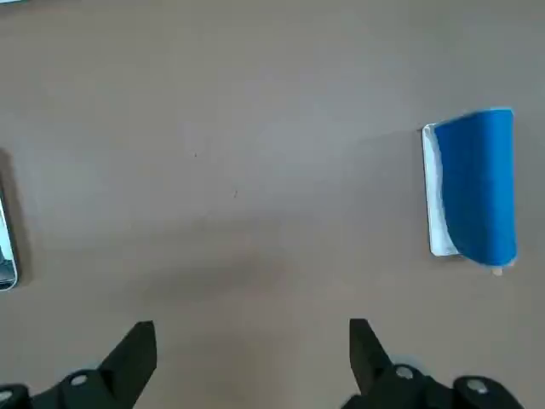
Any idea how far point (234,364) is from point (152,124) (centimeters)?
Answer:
47.1 cm
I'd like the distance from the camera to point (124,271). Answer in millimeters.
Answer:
612 mm
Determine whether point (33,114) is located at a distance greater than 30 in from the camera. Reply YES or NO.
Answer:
NO
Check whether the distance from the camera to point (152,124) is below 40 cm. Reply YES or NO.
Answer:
NO
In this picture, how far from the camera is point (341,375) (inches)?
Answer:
24.7 in
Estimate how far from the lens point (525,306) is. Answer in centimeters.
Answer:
61.3 cm
